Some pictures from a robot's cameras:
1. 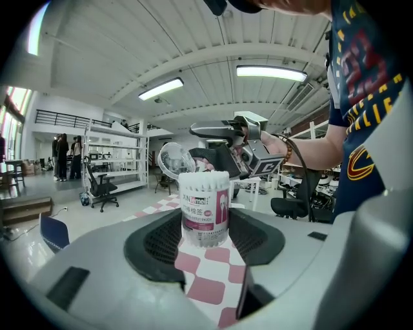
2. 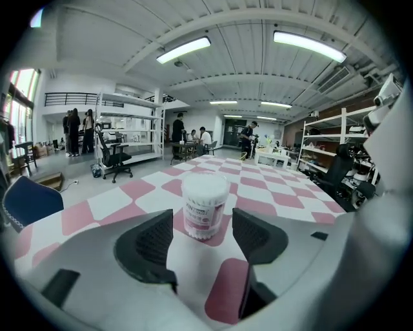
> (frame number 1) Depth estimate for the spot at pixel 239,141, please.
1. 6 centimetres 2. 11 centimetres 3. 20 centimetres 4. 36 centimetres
3
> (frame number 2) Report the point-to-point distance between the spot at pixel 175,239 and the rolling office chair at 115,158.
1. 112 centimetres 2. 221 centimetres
2
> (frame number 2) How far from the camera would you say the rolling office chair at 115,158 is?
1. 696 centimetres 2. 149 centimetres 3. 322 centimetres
2
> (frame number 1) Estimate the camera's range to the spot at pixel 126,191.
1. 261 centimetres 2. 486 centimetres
1
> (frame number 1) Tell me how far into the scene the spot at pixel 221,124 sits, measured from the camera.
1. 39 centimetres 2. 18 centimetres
2
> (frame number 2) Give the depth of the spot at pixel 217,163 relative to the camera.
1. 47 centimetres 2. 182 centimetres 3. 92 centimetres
1
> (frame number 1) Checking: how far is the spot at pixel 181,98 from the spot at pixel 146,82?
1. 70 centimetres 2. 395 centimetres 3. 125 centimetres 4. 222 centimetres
3
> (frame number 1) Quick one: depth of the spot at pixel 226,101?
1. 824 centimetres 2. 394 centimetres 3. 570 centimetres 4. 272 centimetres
4
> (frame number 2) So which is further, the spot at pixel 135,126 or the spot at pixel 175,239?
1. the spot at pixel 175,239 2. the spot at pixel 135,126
2
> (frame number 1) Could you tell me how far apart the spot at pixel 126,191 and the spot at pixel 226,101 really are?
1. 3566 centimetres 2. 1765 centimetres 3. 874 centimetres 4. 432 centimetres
4
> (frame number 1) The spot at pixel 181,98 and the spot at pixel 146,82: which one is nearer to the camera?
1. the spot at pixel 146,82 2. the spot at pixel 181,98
1
